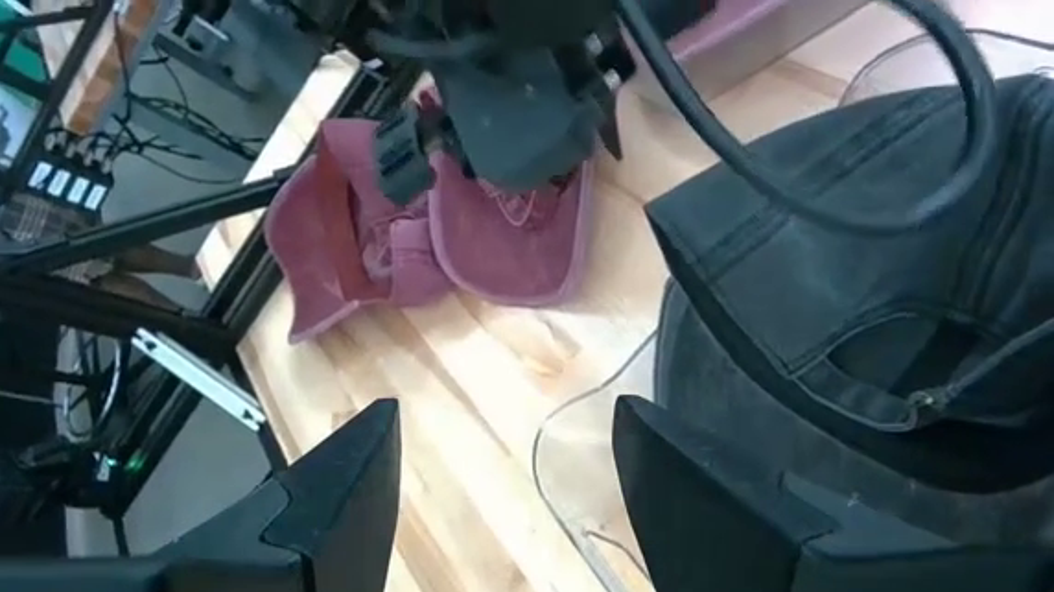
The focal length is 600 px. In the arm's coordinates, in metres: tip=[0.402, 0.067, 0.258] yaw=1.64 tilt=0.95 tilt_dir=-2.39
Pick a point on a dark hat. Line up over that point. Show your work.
Dark hat: at (872, 257)
Going straight down, the gripper lands at: (829, 491)
Error right in the picture: about 0.047 m
Error up in the picture: about 0.081 m
Picture right, in the arm's axes = (cos(yaw), sin(yaw)) = (cos(1.64), sin(1.64)) = (-0.069, 0.998)
Picture up, in the arm's axes = (-sin(yaw), cos(yaw)) = (-0.998, -0.069)
Move = error right * picture right + error up * picture up = 0.047 * (-0.069, 0.998) + 0.081 * (-0.998, -0.069) = (-0.084, 0.041) m
New position = tip + move = (0.402, 0.067) + (-0.084, 0.041) = (0.318, 0.108) m
Distance to move = sqrt((-0.084)^2 + 0.041^2) = 0.093 m
Already lined up (within 0.02 m)? 0.093 >= 0.02, so no
